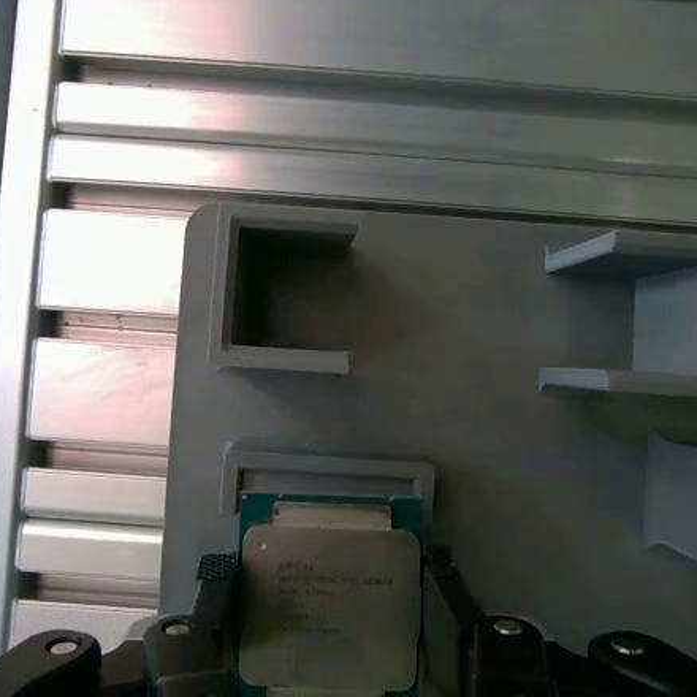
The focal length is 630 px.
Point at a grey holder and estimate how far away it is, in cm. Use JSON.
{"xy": [689, 333], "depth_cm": 16.1}
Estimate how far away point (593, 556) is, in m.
0.184
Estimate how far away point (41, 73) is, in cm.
19.5
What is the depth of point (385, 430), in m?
0.185
